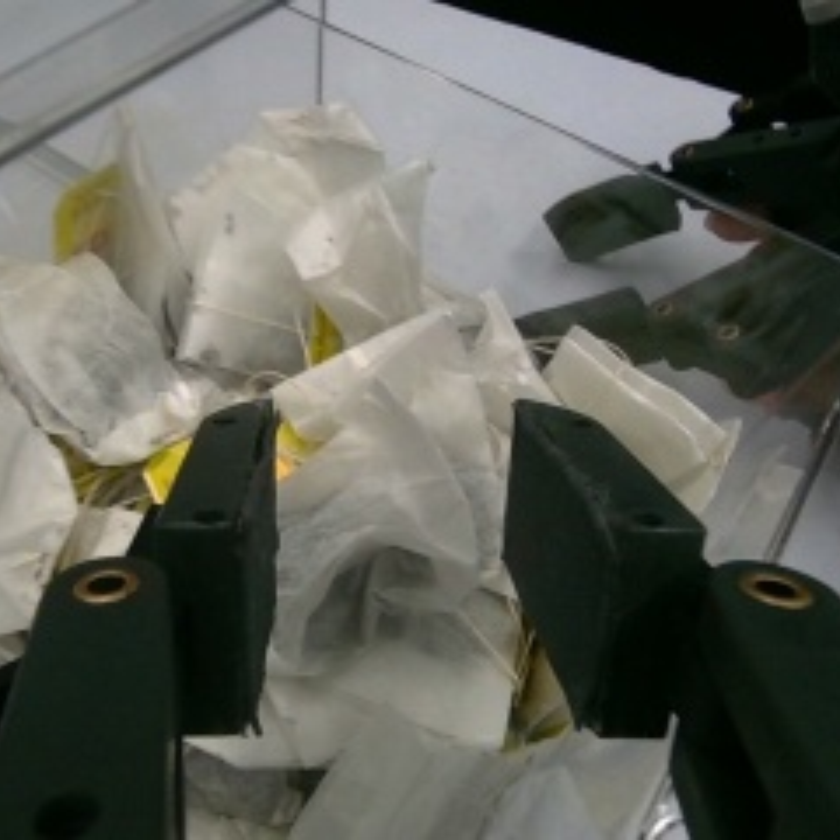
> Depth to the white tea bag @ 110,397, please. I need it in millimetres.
159
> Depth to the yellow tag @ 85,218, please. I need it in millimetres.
177
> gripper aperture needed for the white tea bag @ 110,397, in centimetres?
3.1
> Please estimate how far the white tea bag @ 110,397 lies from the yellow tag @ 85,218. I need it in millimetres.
47
